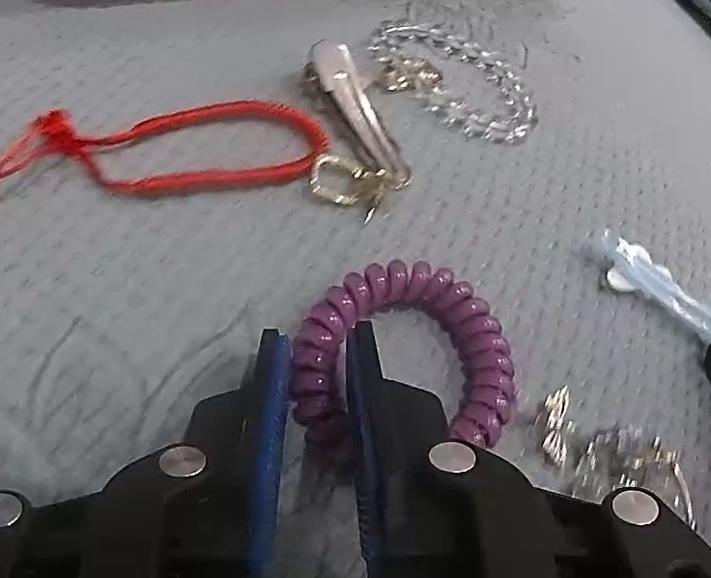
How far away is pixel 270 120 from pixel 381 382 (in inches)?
4.07

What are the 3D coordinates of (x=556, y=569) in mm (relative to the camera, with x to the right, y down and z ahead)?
(23, 33, 61)

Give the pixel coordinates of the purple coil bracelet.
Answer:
[408, 353]

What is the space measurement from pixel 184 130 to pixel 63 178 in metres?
0.040

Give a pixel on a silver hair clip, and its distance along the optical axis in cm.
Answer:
[359, 111], 17.9 cm

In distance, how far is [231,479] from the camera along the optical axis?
3.12 inches

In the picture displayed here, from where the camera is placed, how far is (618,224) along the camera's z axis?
18.9cm

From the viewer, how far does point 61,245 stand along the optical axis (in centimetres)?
13.6

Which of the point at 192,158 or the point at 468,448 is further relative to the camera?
the point at 192,158

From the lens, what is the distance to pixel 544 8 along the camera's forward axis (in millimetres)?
278

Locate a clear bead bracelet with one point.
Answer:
(466, 87)

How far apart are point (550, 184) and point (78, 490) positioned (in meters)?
0.166

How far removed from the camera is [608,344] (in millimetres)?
160

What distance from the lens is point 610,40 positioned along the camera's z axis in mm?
281

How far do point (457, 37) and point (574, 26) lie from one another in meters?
0.096

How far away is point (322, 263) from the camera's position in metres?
0.153

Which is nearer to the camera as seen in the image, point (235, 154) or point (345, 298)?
point (345, 298)

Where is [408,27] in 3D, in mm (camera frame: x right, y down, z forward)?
(22, -104, 223)

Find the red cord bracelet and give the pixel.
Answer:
(166,155)

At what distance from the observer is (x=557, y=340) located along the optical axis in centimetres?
15.7

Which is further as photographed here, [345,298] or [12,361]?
[345,298]
